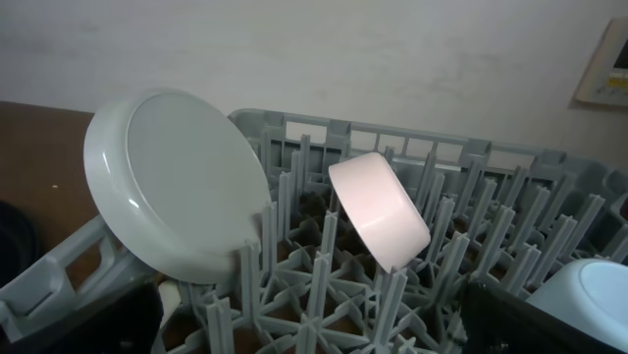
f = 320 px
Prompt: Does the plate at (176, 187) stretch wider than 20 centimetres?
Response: No.

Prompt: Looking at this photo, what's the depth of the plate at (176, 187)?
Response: 23.8 centimetres.

